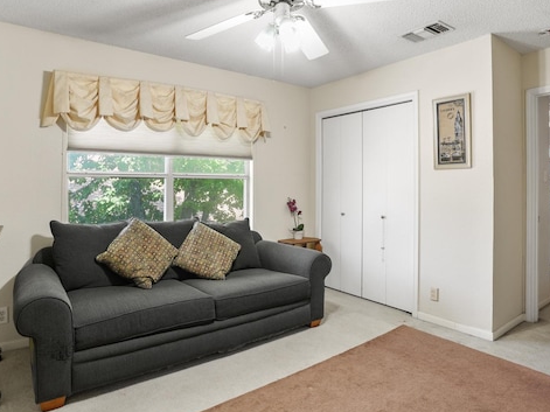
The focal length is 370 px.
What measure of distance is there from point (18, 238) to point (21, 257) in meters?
0.15

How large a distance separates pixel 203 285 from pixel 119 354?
761 millimetres

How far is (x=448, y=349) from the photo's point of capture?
9.37ft

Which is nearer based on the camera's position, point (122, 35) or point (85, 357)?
point (85, 357)

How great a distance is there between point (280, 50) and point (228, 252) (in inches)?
73.7

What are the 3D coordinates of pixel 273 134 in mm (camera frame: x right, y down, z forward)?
(-18, -843, 4295)

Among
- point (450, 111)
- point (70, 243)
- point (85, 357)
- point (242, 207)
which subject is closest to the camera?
point (85, 357)

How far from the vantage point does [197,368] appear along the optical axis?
2527 mm

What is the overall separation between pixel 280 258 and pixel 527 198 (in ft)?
7.56

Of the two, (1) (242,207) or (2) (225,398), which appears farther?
(1) (242,207)

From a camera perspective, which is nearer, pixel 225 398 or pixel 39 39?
pixel 225 398

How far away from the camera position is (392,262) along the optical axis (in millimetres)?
3815

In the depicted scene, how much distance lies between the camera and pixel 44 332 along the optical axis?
76.2 inches

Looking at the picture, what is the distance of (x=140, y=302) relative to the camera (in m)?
2.33

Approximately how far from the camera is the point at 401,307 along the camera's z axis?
3.74m

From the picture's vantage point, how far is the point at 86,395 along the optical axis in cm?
219

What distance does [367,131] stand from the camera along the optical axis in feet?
13.1

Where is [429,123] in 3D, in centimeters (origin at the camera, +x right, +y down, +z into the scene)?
(142, -77, 340)

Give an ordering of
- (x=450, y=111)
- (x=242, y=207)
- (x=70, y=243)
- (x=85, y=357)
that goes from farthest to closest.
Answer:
(x=242, y=207)
(x=450, y=111)
(x=70, y=243)
(x=85, y=357)

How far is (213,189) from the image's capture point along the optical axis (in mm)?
3912

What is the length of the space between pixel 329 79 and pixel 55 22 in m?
2.77

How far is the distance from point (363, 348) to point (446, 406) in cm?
79

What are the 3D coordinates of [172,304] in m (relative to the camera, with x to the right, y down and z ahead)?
(-0.67, 0.63, 2.40)
